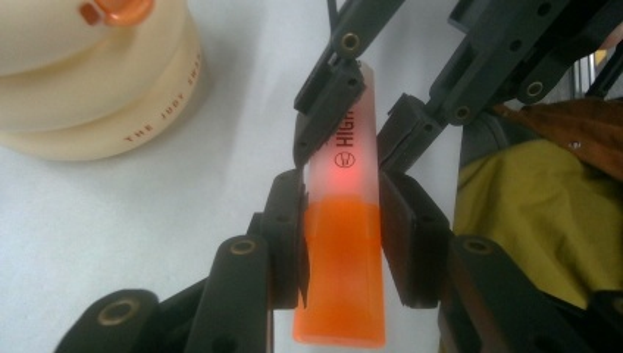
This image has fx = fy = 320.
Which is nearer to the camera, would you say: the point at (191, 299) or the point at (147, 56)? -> Of the point at (191, 299) and the point at (147, 56), the shallower in depth is the point at (191, 299).
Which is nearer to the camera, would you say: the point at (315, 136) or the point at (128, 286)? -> Of the point at (315, 136) and the point at (128, 286), the shallower in depth is the point at (315, 136).
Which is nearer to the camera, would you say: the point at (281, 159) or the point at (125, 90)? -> Of the point at (281, 159) and the point at (125, 90), the shallower in depth is the point at (125, 90).
